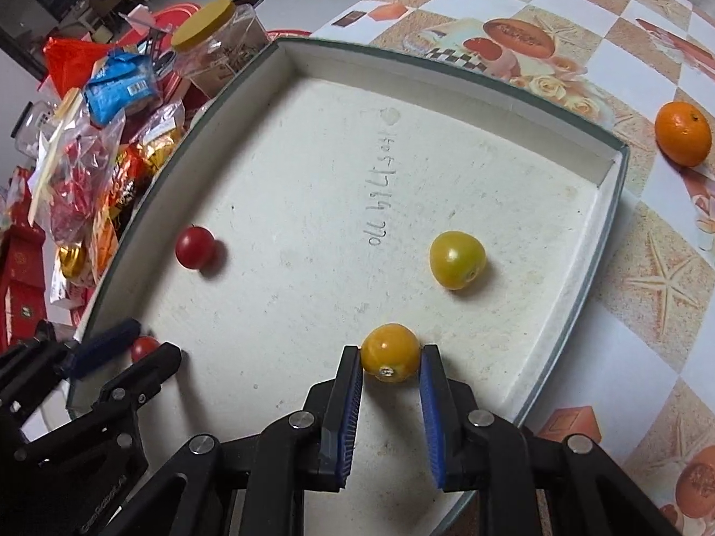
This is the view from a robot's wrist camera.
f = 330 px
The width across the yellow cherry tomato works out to 2.2 centimeters.
